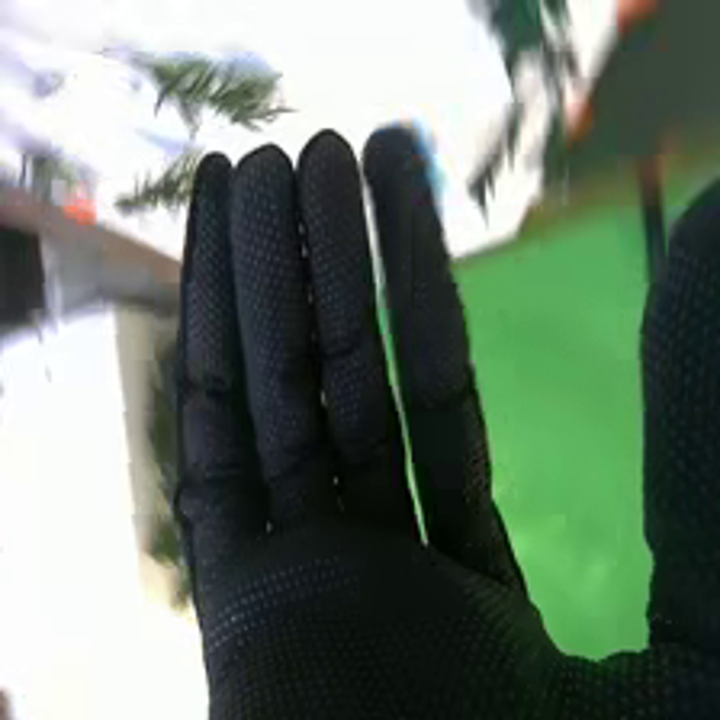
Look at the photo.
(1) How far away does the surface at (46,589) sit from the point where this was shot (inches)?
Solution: ~107.7in.
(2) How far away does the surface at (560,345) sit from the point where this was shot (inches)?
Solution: ~50.5in.
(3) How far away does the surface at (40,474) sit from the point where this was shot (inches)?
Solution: ~106.2in.
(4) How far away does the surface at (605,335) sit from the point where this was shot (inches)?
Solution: ~48.8in.
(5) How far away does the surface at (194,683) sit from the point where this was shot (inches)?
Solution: ~120.0in.
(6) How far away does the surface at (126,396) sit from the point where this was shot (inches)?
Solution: ~110.1in.
